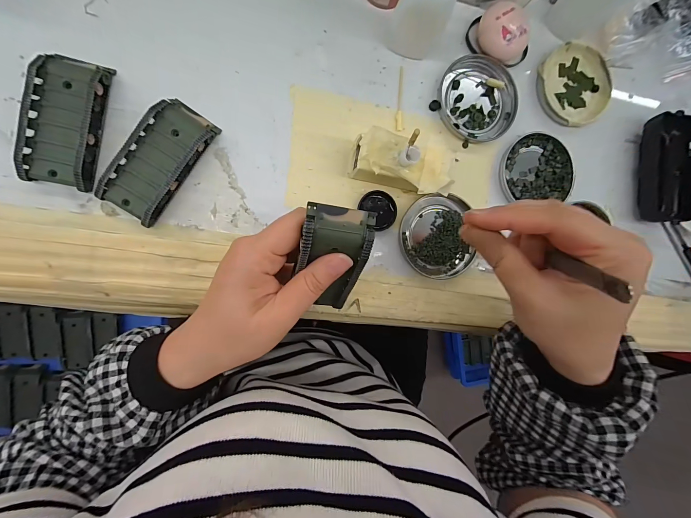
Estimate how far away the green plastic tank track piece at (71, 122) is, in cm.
22.1
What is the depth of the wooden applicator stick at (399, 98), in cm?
27.4
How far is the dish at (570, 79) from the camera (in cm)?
30.2
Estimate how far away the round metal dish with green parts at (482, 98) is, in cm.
28.6
